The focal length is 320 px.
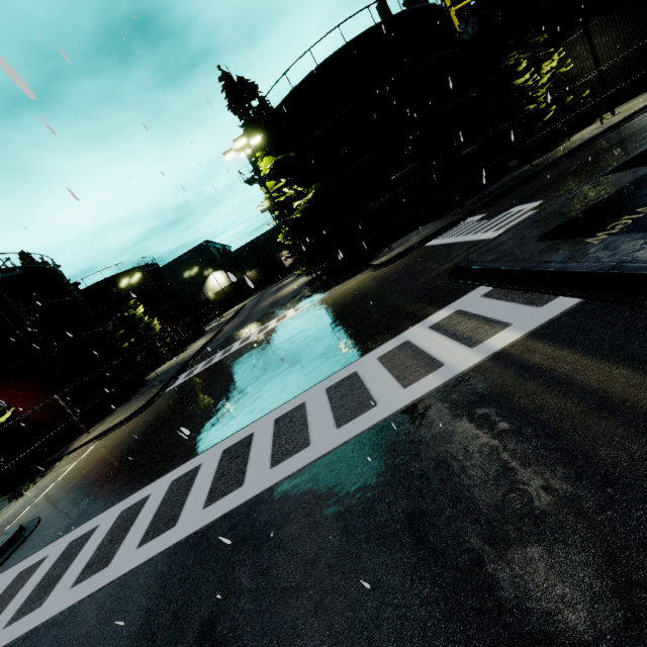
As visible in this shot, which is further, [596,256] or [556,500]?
[596,256]

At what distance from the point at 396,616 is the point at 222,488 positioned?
13.9 ft

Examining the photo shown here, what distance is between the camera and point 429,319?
795 cm

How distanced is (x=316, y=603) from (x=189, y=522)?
11.3 ft

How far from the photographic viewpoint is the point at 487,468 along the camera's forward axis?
3.49 m

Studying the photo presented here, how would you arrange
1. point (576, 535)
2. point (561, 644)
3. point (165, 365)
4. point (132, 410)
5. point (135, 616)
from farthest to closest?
point (165, 365), point (132, 410), point (135, 616), point (576, 535), point (561, 644)

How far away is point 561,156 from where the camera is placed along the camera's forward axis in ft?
57.3

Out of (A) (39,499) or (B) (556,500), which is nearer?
(B) (556,500)

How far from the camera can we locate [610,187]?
864 cm

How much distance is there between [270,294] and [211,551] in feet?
150

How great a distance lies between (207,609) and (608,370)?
18.0 feet

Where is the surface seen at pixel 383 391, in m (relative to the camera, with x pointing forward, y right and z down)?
(6.07, 1.13, 1.28)

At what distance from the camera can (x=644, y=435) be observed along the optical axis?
2.94m

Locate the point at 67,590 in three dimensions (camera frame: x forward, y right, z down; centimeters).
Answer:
(580, -460, 480)

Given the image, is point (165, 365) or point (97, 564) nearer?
point (97, 564)

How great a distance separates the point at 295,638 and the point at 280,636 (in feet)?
0.62

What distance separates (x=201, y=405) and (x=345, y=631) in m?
10.6

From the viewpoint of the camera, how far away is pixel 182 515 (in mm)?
6004

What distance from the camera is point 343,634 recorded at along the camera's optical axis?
111 inches

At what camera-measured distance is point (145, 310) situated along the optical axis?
38812 millimetres

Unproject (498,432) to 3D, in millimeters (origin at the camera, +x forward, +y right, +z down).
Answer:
(3838, 2081, 1289)

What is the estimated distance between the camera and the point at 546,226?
28.1 ft

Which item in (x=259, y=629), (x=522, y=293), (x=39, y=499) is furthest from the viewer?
(x=39, y=499)
